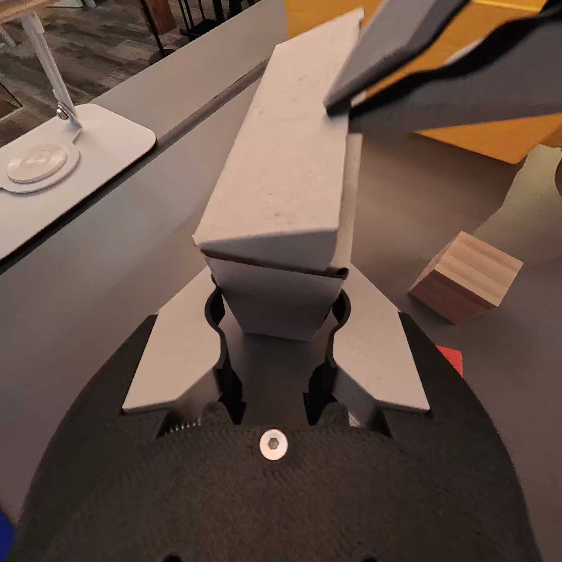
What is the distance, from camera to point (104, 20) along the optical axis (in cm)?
240.5

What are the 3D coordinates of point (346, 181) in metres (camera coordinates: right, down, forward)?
(0.024, -0.037, 0.088)

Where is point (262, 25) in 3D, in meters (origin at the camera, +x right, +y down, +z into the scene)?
(-0.033, -0.449, 0.414)

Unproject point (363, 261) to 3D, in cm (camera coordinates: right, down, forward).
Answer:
(6.9, -1.7, 19.7)

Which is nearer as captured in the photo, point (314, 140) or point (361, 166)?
point (314, 140)

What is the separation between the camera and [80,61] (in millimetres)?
2020

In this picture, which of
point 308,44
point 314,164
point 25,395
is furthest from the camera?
point 25,395

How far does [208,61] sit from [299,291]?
45.8 cm

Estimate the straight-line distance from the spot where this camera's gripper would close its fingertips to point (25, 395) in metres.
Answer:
0.202

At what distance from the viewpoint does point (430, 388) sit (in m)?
0.065

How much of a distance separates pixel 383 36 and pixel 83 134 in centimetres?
37.7

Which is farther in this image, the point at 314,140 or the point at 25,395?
the point at 25,395

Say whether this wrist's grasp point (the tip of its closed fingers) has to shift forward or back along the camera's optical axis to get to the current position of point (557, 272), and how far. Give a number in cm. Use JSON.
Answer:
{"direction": "forward", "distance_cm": 2.9}

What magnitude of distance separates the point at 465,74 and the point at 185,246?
0.205m

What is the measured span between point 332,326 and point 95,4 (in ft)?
14.362

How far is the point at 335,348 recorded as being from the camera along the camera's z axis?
0.251 ft

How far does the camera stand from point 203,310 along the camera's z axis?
9.3 centimetres

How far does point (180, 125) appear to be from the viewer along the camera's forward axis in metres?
0.299

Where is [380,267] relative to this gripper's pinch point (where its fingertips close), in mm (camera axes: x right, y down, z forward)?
(82, 3, 41)

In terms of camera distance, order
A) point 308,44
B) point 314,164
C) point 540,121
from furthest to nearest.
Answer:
point 540,121 > point 308,44 > point 314,164

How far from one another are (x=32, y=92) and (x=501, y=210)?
302.8 centimetres

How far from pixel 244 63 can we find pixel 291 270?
1.417 ft

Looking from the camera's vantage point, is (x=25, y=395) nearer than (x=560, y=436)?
No

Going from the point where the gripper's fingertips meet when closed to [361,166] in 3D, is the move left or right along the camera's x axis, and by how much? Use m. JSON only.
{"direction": "right", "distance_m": 0.085}

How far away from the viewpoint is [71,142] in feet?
0.926

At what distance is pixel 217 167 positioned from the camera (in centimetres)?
25.9

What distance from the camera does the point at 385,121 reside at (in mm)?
74
